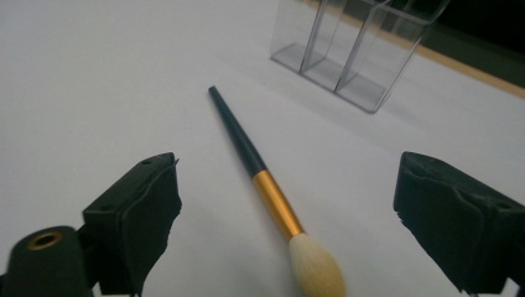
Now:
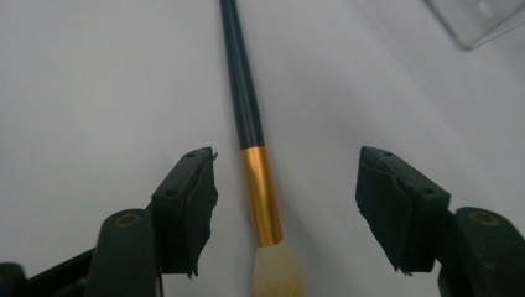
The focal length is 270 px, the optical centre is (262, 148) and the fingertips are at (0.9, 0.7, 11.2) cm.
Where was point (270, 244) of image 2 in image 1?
[298, 233]
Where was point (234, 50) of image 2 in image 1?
[232, 123]
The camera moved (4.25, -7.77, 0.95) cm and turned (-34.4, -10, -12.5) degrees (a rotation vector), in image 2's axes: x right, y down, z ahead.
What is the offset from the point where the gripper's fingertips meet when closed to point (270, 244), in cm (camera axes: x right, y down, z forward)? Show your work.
Same point in image 1: (298, 233)
Lens distortion: small
Without the rotation = (298, 233) rotated by (34.4, 10, 12.5) degrees = (346, 78)
Disparity in y = 78 - 244 = -166 px
Pixels from centre = 78 - 148 = -70 px
Depth = (focal length × move down - pixels from centre × move ahead) / disparity = (270 × (-7.77) - (-70) × 0.95) / (-166) = (-2097.9 - (-66.5)) / (-166) = -2031.4 / (-166) = 12.2 cm
Right of the camera = (x - centre x) × depth / focal length = (270 - 262) × 12.2 / 270 = 0.4 cm
Down from the camera = (y - centre y) × depth / focal length = (244 - 148) × 12.2 / 270 = 4.3 cm
Offset = (right, down, depth) - fingertips = (0.4, 4.3, 12.2) - (0.9, 0.7, 11.2) = (-0.5, 3.6, 1.0) cm
Between the fingers? no
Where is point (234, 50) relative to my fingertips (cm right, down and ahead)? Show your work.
Same point in image 1: (232, 123)
Lens distortion: small
Without the rotation = (232, 123) rotated by (34.4, 10, 12.5) degrees = (308, -77)
Disparity in y = -77 - 50 = -127 px
Pixels from centre = -77 - 148 = -225 px
Depth = (focal length × move down - pixels from centre × move ahead) / disparity = (270 × (-7.77) - (-225) × 0.95) / (-127) = (-2097.9 - (-213.75)) / (-127) = -1884.15 / (-127) = 14.8 cm
Right of the camera = (x - centre x) × depth / focal length = (234 - 262) × 14.8 / 270 = -1.5 cm
Down from the camera = (y - centre y) × depth / focal length = (50 - 148) × 14.8 / 270 = -5.4 cm
Offset = (right, down, depth) - fingertips = (-1.5, -5.4, 14.8) - (0.9, 0.7, 11.2) = (-2.4, -6.1, 3.6) cm
Between the fingers? no
